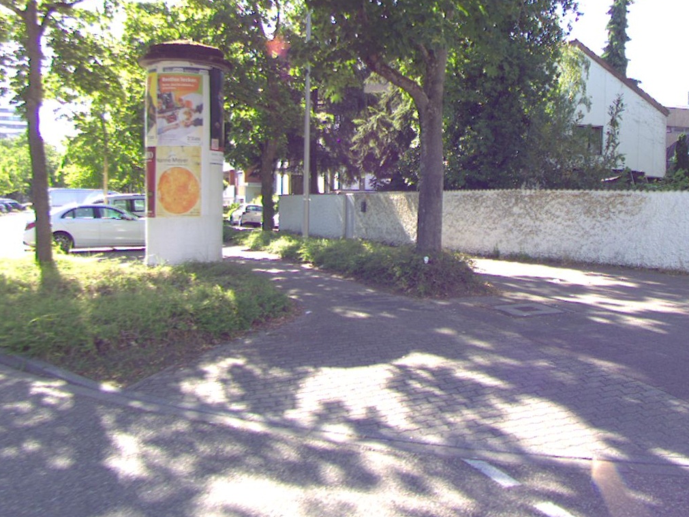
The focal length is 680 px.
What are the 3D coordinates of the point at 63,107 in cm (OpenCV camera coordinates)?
(-934, -488, 2300)

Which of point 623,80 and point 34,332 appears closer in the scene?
point 34,332

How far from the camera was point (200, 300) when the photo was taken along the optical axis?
7626 mm

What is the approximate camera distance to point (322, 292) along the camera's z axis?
33.5 ft

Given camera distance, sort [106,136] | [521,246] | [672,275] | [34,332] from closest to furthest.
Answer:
[34,332] < [672,275] < [521,246] < [106,136]

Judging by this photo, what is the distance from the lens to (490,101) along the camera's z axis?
660 inches

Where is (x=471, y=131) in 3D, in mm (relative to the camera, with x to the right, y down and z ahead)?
(3163, -3048, 16487)

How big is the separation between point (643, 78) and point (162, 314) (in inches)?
1333

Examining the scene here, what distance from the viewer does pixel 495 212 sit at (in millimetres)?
15702

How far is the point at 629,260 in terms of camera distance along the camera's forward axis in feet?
44.3

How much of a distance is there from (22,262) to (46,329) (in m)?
4.96

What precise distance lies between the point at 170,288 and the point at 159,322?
185cm

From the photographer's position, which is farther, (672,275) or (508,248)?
(508,248)

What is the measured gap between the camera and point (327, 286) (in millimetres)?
10889

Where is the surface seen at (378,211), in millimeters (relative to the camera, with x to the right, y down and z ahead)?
(1105, -1425, 21324)

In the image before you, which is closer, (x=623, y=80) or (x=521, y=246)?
(x=521, y=246)

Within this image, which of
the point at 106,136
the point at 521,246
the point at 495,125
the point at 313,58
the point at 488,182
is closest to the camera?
the point at 313,58

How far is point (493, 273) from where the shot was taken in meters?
12.1

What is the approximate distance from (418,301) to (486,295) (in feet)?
3.76

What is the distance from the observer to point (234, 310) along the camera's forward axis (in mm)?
7737

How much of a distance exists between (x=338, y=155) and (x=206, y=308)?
78.1 ft

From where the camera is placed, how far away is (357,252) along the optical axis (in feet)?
40.6

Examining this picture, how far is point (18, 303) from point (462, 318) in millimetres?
5043
